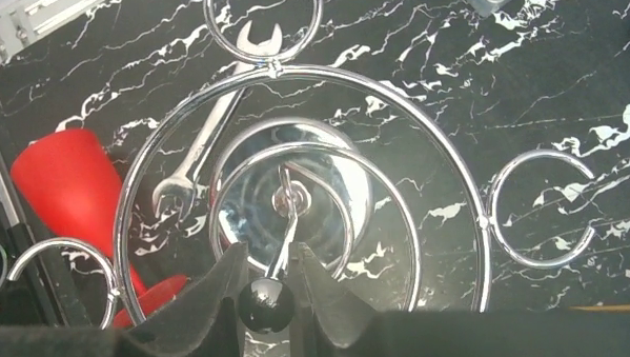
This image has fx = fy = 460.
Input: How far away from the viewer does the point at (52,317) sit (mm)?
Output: 421
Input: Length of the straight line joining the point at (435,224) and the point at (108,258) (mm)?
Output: 295
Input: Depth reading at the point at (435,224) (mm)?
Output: 421
